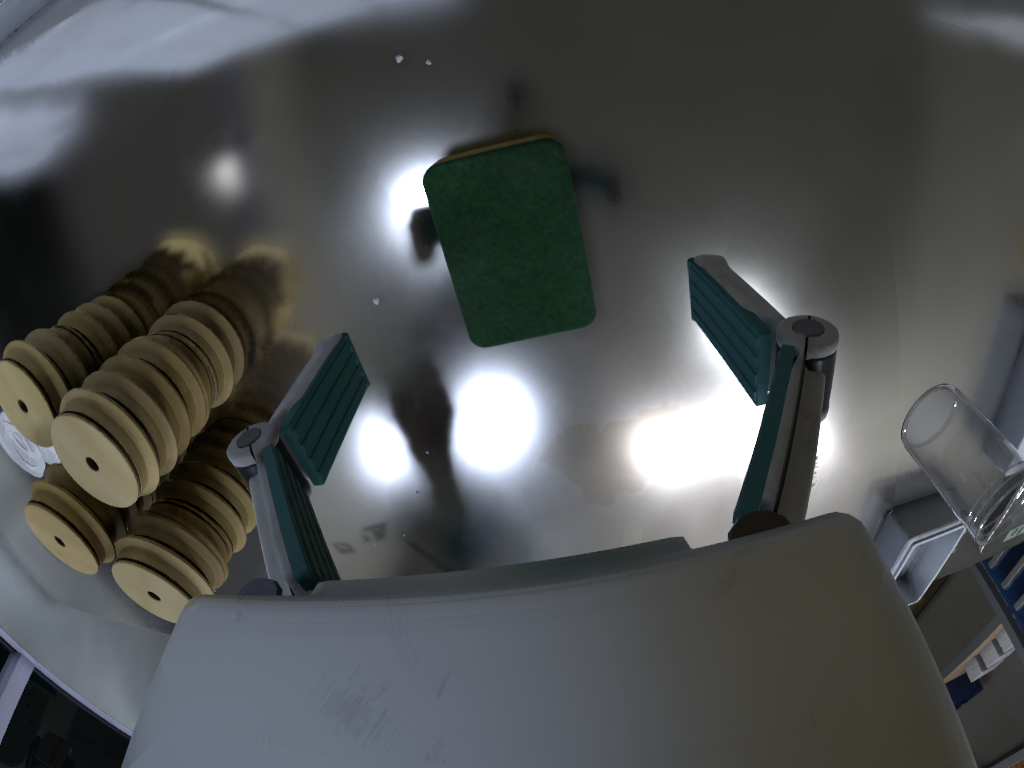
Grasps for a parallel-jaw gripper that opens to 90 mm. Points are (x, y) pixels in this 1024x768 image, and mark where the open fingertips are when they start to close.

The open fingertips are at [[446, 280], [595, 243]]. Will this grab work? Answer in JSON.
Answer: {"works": true}

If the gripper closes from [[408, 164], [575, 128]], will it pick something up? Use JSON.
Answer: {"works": false, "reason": "off_balance"}

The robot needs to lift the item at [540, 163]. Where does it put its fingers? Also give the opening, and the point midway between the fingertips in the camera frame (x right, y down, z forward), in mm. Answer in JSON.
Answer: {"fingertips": [[431, 255], [598, 218]], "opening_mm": 87, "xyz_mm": [1, -75, 242]}

